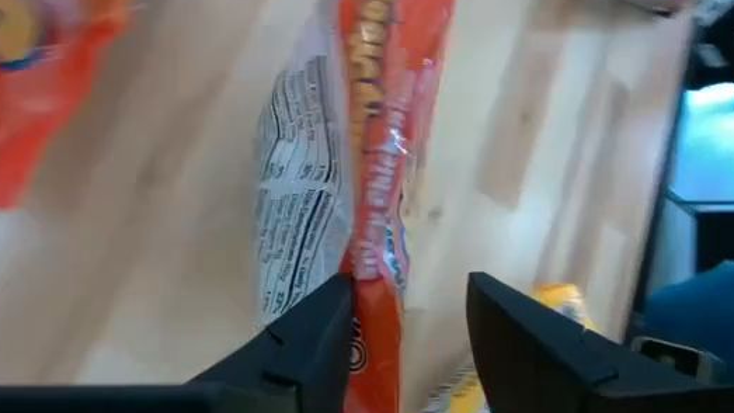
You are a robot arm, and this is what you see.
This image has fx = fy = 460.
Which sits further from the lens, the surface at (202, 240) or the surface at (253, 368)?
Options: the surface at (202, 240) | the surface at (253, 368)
the surface at (202, 240)
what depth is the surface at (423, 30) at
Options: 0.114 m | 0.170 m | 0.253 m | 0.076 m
0.114 m
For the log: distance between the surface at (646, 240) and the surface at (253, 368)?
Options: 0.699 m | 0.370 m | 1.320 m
0.370 m
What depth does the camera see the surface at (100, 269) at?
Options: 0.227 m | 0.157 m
0.157 m
